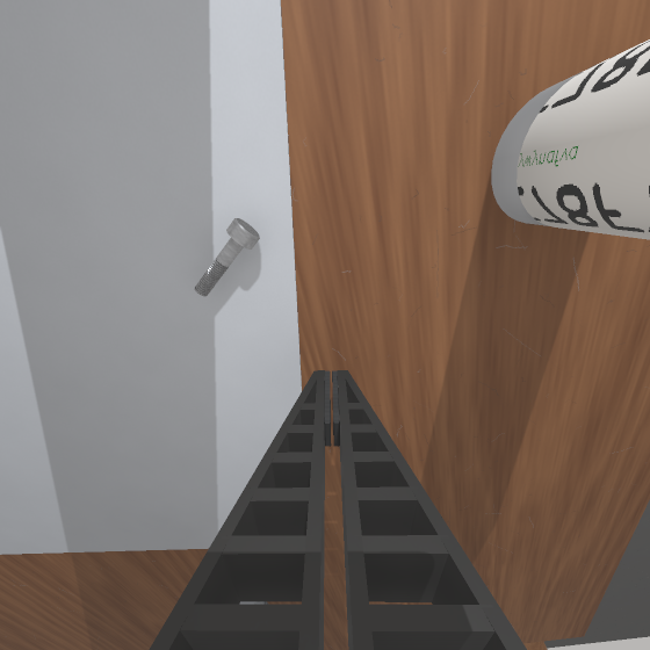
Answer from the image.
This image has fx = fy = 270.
The surface at (x=365, y=375) vs the bolt located at (x=228, y=254): how much deeper into the scene is the first, in centimeters?
3.9
The surface at (x=180, y=540) vs the surface at (x=170, y=201): how much deeper into the scene is the first, in centimeters?
9.9
How far back from the lens is the surface at (x=405, y=437), in centimeters?
16.4
Estimate the camera's range to the surface at (x=2, y=161). Use centimeters.
9.7
Depth estimate for the surface at (x=21, y=42), please. Use centimeters.
8.4
